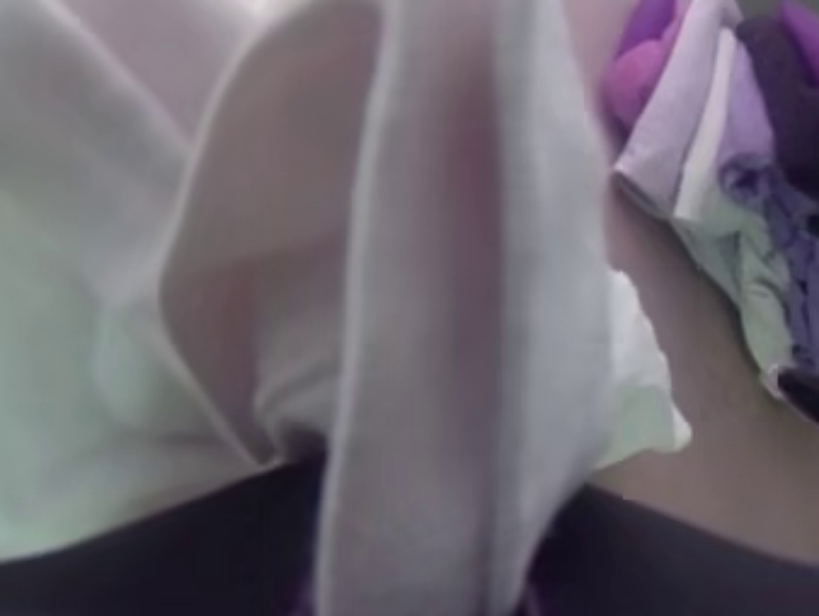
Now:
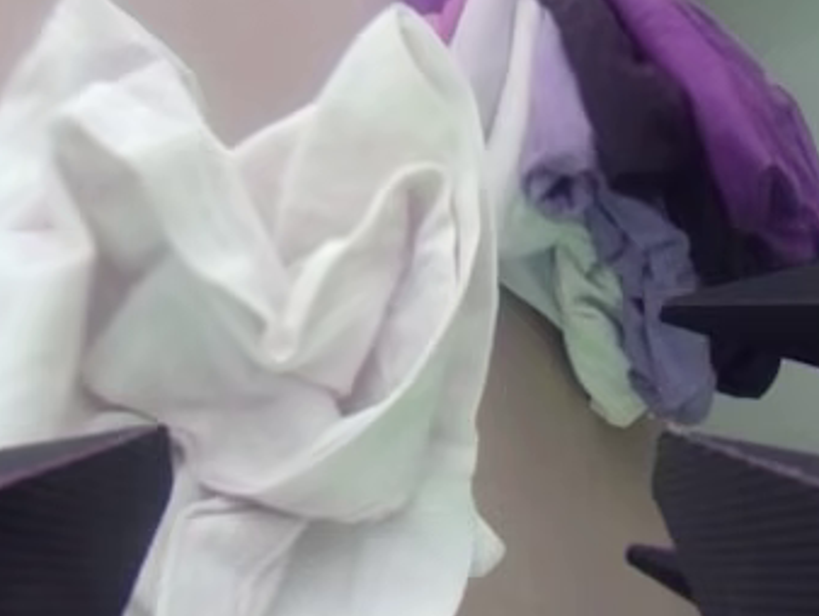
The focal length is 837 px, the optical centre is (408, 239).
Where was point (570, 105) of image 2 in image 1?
[757, 116]
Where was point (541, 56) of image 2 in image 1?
[736, 79]
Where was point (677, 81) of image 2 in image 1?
out of view
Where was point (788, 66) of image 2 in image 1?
out of view
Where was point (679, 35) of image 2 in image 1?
out of view
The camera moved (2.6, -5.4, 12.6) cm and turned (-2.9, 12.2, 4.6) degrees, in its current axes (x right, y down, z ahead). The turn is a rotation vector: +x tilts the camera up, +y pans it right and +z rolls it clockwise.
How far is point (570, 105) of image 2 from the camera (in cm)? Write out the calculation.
Same point in image 1: (757, 116)
Lens distortion: too large to triangulate
Depth by eye ≈ 42.4 cm
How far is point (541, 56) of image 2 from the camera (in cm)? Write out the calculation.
Same point in image 1: (736, 79)
Lens distortion: too large to triangulate
Depth by eye ≈ 44.6 cm
